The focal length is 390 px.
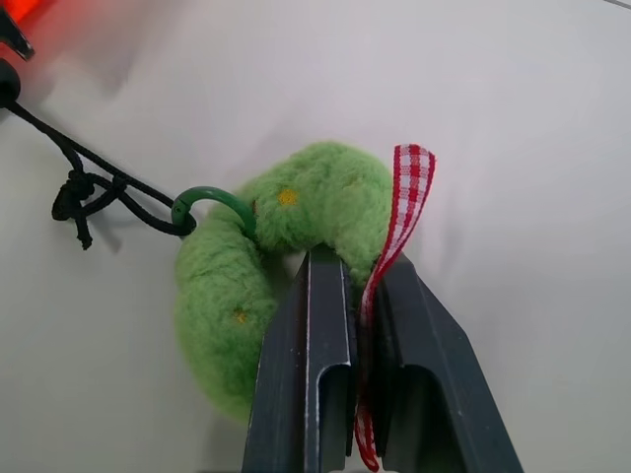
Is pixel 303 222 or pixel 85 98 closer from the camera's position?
pixel 303 222

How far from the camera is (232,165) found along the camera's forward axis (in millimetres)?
125

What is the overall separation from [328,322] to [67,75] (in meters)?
0.138

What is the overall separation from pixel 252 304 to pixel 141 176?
0.215 feet

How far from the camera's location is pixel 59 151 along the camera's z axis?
0.412 ft

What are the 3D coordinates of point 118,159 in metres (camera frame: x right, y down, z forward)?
(-0.062, -0.025, 0.125)

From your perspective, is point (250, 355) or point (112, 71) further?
point (112, 71)

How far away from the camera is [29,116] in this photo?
0.128 meters

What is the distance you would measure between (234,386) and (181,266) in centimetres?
2.9

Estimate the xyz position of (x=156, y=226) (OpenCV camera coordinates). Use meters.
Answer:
(-0.045, -0.003, 0.113)

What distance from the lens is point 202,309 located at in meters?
0.081

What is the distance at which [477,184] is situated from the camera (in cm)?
12.1

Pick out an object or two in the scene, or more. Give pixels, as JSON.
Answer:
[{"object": "green ball", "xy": [265, 266]}]

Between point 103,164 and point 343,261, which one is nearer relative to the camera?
point 343,261

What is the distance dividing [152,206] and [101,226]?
0.016 meters

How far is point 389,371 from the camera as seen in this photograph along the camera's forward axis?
0.061 metres

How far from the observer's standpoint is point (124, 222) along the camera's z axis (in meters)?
0.116

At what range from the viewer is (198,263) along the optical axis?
0.088 metres
